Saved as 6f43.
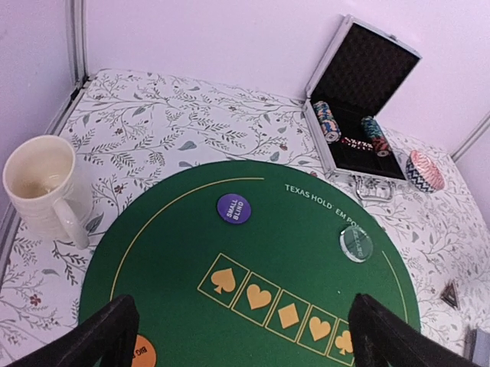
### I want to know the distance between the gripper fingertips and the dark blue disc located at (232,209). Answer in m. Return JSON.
{"value_m": 0.259}

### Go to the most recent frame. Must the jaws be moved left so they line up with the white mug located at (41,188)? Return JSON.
{"value": true}

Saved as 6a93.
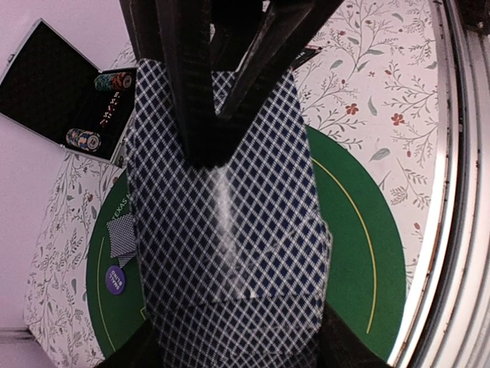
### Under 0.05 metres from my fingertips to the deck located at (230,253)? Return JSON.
{"value": true}

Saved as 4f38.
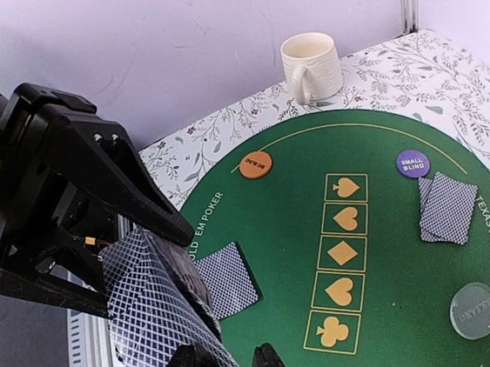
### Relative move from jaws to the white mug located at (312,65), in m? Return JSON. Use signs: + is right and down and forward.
{"right_m": 0.142, "down_m": -0.107, "forward_m": 0.399}

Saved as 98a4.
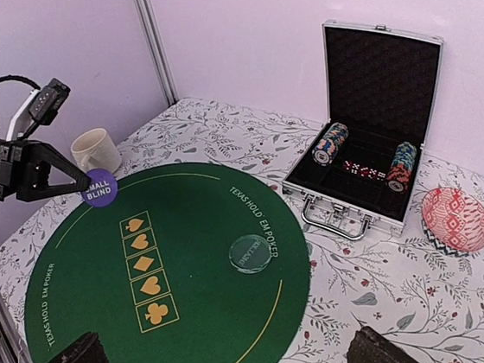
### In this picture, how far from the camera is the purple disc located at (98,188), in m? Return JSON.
{"value_m": 0.326}

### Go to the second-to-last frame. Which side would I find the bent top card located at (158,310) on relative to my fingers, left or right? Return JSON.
{"value": "left"}

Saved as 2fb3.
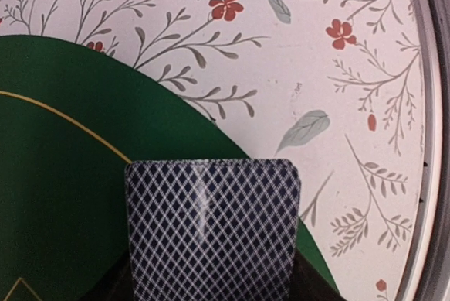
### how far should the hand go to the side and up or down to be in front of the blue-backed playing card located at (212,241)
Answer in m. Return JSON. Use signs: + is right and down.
{"right_m": 0.000, "down_m": -0.023}

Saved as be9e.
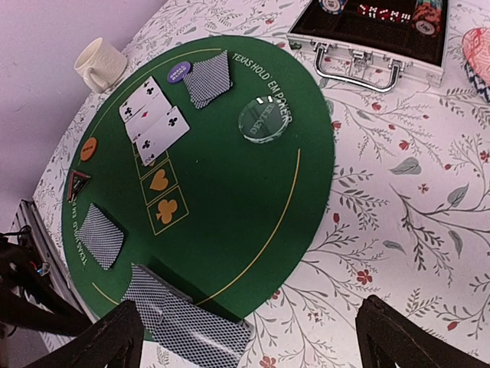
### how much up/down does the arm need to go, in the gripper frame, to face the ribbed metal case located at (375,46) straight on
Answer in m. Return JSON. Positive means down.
{"down_m": -0.123}

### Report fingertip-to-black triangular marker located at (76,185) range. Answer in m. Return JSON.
{"value_m": 0.436}

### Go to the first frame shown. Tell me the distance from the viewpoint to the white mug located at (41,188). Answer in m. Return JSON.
{"value_m": 0.264}

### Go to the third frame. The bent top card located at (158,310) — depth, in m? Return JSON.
{"value_m": 0.114}

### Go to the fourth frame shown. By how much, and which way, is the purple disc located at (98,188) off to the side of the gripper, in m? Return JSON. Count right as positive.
{"right_m": -0.147}

